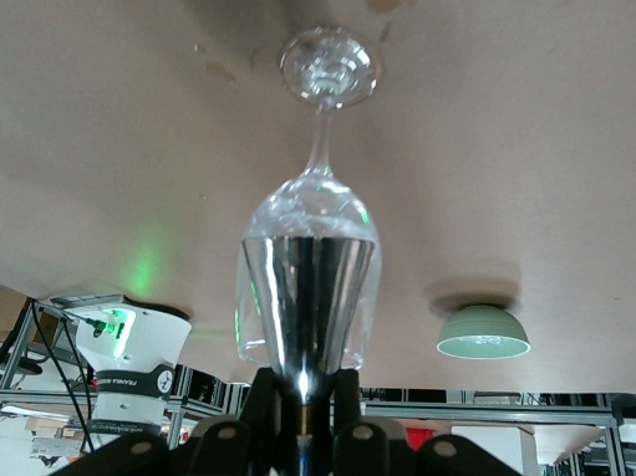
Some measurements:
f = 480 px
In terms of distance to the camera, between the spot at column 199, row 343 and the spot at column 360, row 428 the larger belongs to the spot at column 199, row 343.
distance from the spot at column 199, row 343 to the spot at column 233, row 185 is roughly 0.678 m
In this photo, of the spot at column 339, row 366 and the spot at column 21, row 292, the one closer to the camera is the spot at column 339, row 366.
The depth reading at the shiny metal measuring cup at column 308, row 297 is 0.136 m.
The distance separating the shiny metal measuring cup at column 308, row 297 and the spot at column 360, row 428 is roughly 0.037 m.
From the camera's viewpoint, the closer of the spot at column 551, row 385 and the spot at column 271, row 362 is the spot at column 271, row 362.
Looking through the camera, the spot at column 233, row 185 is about 0.472 m away.
